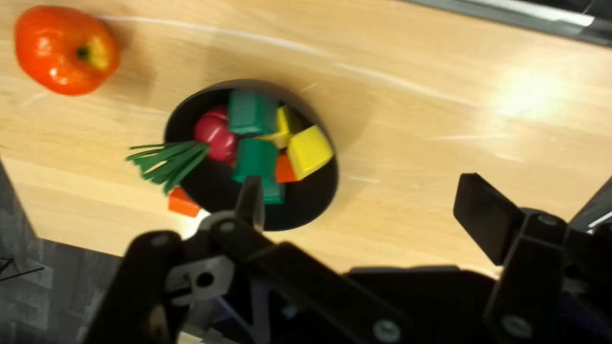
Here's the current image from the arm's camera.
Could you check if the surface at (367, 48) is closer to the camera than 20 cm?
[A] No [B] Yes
A

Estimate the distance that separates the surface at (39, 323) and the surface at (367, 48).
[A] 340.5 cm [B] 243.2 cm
A

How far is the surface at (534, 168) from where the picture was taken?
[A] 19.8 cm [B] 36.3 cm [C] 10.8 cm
B

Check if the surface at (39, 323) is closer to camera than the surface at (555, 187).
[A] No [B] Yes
A

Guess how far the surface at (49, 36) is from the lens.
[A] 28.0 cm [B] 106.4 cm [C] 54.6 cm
A

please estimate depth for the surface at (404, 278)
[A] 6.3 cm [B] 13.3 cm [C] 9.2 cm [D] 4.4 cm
C

